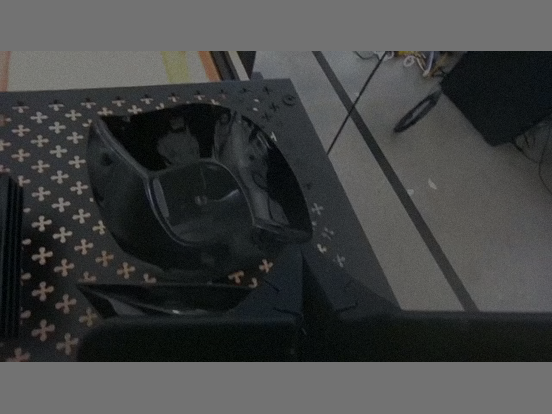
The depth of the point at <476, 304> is 1.25m.
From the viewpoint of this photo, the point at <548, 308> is 1.33m away.
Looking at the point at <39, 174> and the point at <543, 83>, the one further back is the point at <543, 83>.
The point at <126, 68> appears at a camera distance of 0.36m.
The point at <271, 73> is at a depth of 1.65m.
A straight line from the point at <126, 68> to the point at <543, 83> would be 2.06m long.
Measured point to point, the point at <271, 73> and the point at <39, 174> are 1.71m apart.
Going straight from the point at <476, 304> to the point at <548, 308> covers 0.42m.
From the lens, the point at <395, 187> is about 1.45m away.
